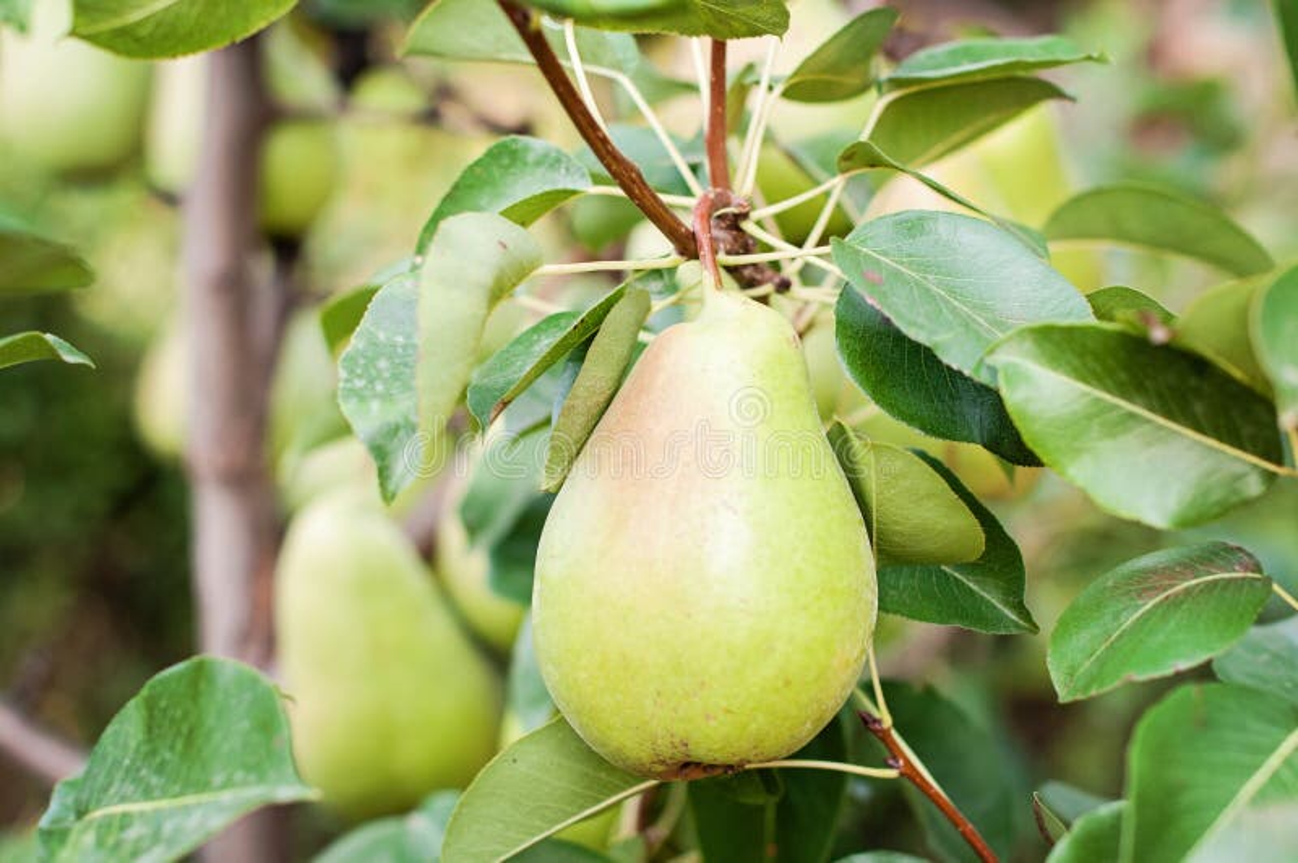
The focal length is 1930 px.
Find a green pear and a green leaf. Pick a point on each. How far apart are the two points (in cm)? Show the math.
Green pear: pixel (708, 557), depth ≈ 41.2 cm
Green leaf: pixel (1138, 422), depth ≈ 40.0 cm
Offset across the image ≈ 9.3 cm
Depth offset = 41.2 − 40.0 = 1.2 cm
Total distance = √(offset across the image² + depth offset²) = √(9.3² + 1.2²) = 9.4 cm
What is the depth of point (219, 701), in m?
0.470
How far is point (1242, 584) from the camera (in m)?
0.422
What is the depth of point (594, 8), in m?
0.386
